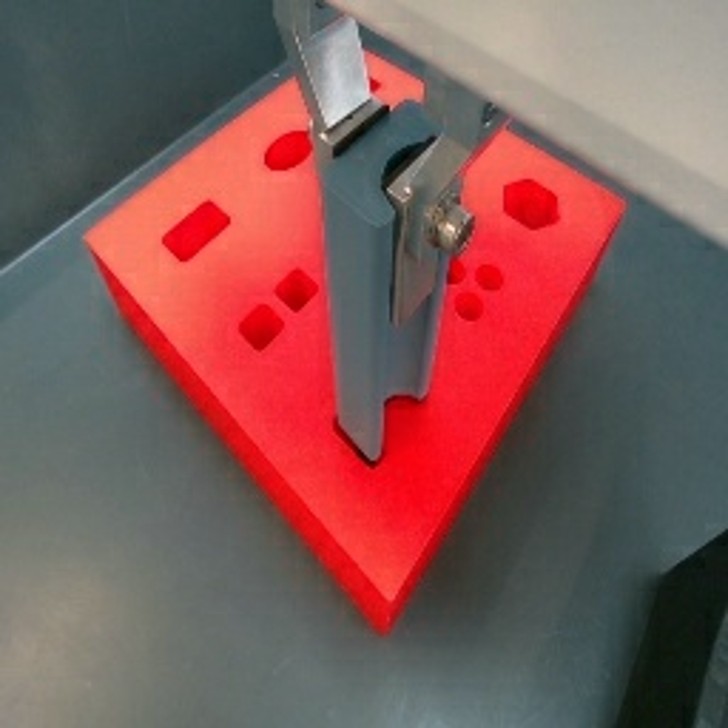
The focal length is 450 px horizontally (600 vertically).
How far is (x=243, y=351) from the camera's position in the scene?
21.4 centimetres

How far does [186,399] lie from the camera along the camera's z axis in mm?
260

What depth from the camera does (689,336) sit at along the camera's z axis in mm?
281

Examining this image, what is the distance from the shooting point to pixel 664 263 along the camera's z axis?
31.0 centimetres

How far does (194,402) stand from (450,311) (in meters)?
0.147

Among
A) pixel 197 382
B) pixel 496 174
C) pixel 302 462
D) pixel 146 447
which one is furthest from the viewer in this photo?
pixel 496 174

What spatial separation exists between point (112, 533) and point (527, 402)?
0.233 meters

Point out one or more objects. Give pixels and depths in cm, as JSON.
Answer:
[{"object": "bar", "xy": [371, 331], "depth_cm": 13.9}, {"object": "board", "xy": [211, 285], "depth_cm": 23.3}]

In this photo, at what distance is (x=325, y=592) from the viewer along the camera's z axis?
0.695ft

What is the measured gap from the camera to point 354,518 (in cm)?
17.8

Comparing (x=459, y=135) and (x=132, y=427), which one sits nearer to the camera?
(x=459, y=135)

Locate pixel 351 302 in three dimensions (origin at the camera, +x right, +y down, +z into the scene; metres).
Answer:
(-0.001, -0.014, 0.138)

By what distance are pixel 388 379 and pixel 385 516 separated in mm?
41

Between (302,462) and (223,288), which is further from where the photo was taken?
(223,288)

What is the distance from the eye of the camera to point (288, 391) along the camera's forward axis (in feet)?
0.670

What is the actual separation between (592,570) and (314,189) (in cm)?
21.7

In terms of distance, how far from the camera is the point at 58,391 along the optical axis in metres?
0.263

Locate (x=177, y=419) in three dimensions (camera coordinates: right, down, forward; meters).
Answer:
(-0.102, 0.024, 0.254)
